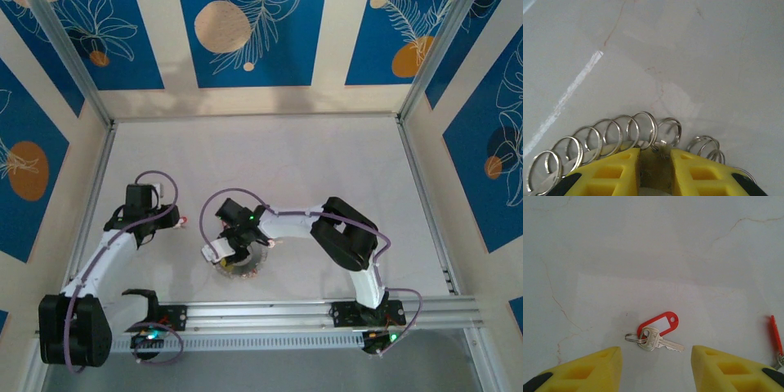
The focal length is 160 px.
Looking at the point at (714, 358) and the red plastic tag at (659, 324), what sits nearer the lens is the point at (714, 358).
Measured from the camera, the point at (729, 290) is 20.0 centimetres away.
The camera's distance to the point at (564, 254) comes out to 17.2 centimetres.
